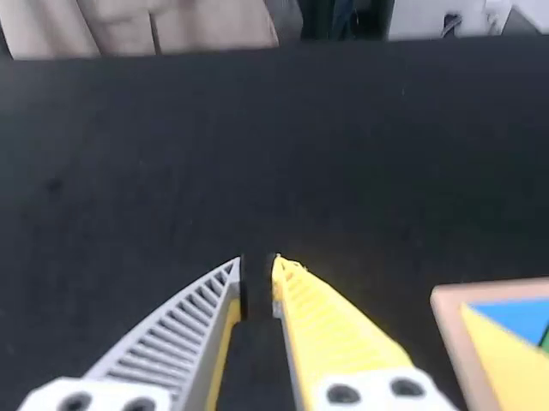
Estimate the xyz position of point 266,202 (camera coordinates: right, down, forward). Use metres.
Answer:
(0.001, 0.001, 0.271)

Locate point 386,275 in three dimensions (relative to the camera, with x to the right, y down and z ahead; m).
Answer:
(0.070, 0.043, 0.226)

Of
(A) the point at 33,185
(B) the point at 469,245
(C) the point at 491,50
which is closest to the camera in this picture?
(B) the point at 469,245

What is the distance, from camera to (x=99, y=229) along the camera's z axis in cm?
26.5

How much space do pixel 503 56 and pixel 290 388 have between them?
361mm

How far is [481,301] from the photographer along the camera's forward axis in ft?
0.685

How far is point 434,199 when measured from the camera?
0.261m

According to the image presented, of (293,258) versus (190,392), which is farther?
(293,258)

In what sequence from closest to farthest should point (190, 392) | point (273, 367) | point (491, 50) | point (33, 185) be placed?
point (190, 392) → point (273, 367) → point (33, 185) → point (491, 50)

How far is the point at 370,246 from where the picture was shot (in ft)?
0.787

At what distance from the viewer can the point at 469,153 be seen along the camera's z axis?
11.33 inches

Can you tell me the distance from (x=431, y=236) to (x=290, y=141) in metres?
0.129

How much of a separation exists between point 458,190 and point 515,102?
0.123 m

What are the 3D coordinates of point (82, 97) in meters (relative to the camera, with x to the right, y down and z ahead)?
(-0.174, -0.099, 0.375)

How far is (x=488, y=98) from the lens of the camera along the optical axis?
1.084ft

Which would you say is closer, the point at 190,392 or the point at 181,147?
the point at 190,392

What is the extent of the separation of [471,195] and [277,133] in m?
0.150

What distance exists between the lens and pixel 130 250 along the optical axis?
251 mm

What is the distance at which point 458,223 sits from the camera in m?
0.247

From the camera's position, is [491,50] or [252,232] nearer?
[252,232]

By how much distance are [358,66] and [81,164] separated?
26.6 cm

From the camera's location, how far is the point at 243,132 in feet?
1.063

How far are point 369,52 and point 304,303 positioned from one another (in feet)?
1.149
